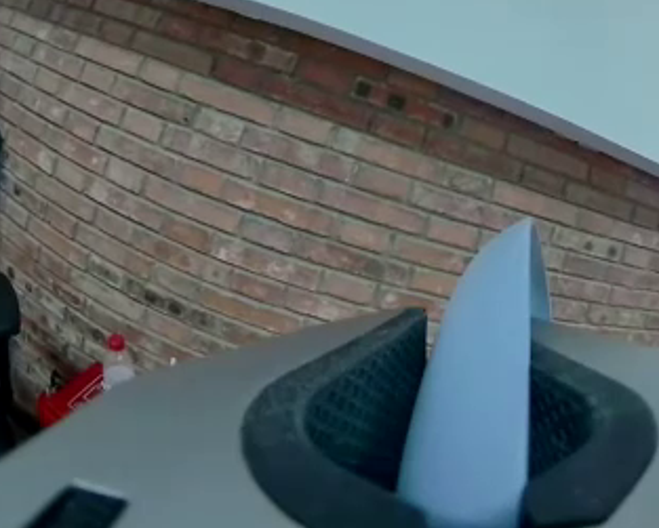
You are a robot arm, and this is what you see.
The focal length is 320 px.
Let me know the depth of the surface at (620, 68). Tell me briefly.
15.0 in, roughly.

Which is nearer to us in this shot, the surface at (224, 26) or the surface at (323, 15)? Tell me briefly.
The surface at (323, 15), I think.

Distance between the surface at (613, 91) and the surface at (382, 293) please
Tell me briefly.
Straight line: 26.8 in.

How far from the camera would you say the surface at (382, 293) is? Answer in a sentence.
The surface at (382, 293) sits about 28.8 in away.

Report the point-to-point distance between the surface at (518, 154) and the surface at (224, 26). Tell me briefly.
About 30.1 in.

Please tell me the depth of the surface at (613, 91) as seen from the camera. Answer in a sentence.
It's about 15.9 in away.

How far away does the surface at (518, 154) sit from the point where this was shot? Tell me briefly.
About 24.1 in.

